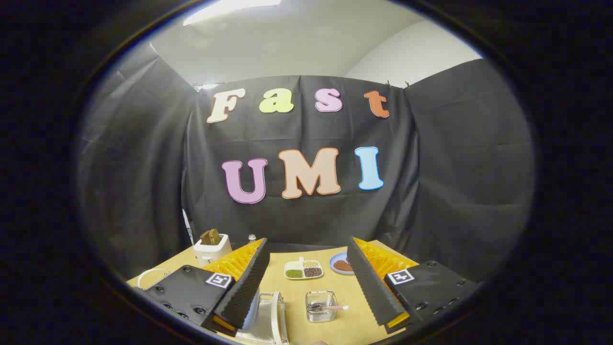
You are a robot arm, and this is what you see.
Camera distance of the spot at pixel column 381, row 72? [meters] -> I'd estimate 1.247 meters.
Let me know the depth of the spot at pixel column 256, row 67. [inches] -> Around 64.1 inches.
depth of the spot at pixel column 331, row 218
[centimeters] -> Somewhere near 89.3 centimeters.
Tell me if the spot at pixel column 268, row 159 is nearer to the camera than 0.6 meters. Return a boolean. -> false
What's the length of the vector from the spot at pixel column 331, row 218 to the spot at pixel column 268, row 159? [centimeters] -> Around 54.4 centimeters.
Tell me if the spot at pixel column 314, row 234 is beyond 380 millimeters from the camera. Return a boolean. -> true
